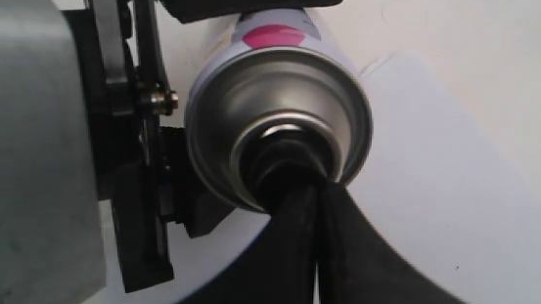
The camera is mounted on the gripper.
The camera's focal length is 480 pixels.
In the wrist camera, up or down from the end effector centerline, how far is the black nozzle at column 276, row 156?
up by 14 mm
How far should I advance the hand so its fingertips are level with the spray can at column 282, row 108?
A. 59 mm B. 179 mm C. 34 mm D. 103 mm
C. 34 mm
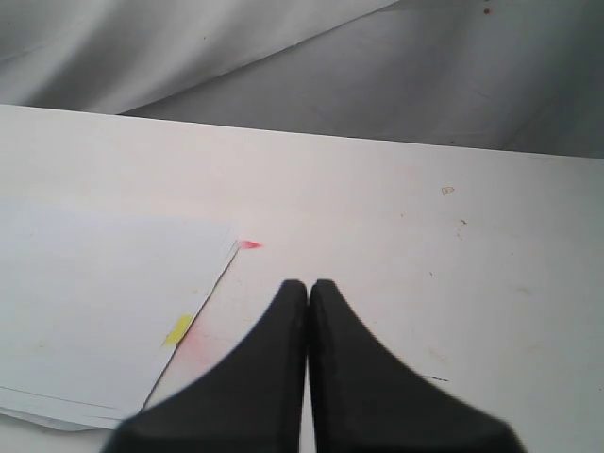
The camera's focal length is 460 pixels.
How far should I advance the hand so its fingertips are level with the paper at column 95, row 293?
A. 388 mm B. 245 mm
B. 245 mm
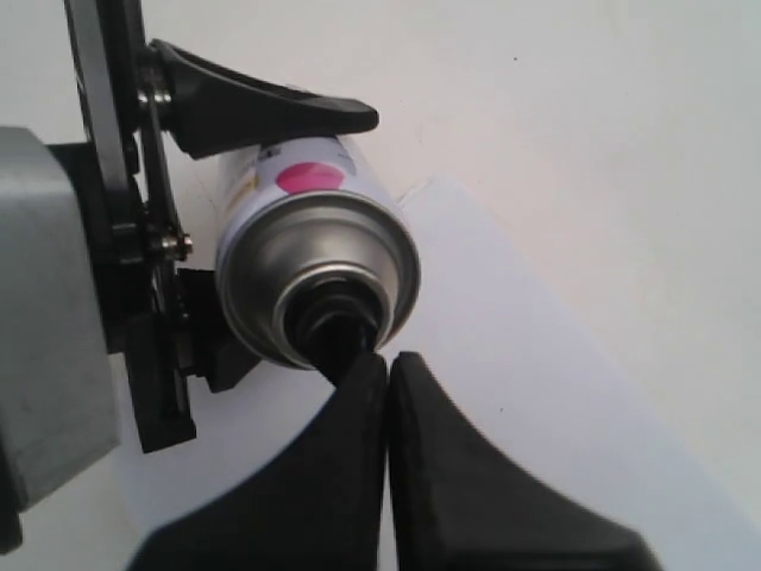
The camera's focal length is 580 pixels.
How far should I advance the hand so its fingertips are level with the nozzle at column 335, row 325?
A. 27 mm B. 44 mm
A. 27 mm
